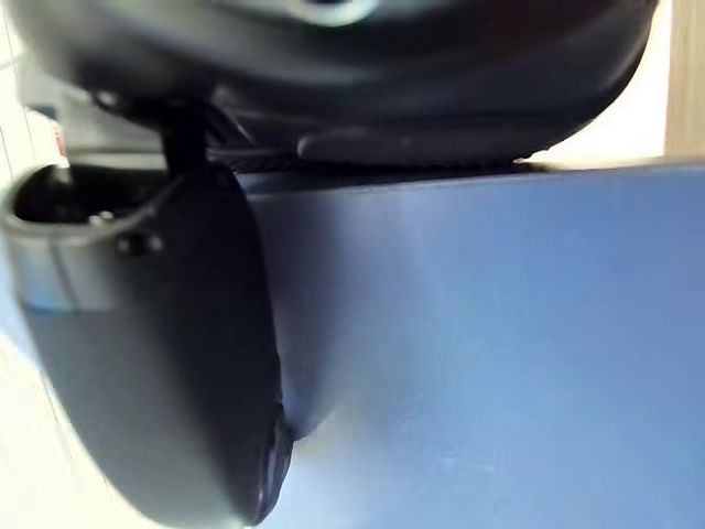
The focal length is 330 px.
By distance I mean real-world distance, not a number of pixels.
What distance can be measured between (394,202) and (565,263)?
36mm

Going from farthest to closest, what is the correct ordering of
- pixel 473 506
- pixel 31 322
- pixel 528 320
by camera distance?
pixel 473 506 → pixel 528 320 → pixel 31 322

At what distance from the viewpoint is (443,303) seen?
2.85 inches

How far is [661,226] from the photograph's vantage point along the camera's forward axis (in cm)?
6.3

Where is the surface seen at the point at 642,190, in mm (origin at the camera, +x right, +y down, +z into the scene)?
(53, -14, 62)

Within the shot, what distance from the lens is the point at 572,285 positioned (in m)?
0.068

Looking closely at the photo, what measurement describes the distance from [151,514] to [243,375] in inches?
1.38

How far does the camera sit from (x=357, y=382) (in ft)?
0.266

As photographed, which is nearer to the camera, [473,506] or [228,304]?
[228,304]

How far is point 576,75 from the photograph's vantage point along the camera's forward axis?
0.049m

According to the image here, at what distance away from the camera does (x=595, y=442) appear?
83mm

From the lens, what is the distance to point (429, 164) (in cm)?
6.5

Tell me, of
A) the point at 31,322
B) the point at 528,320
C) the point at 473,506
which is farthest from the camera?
the point at 473,506

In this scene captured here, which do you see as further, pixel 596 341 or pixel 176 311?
pixel 596 341

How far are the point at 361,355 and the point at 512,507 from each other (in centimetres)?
6.2

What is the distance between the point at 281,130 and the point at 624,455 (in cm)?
11.2

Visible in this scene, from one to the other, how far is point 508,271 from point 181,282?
0.197 ft

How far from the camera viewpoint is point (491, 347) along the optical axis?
0.075 meters

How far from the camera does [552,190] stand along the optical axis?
0.063m

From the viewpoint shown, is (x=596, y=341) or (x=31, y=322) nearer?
(x=31, y=322)

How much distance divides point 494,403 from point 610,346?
0.028m

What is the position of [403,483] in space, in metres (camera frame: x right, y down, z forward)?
(0.012, 0.060, 0.091)

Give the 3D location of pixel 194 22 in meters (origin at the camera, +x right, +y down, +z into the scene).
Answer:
(-0.018, -0.027, 0.037)
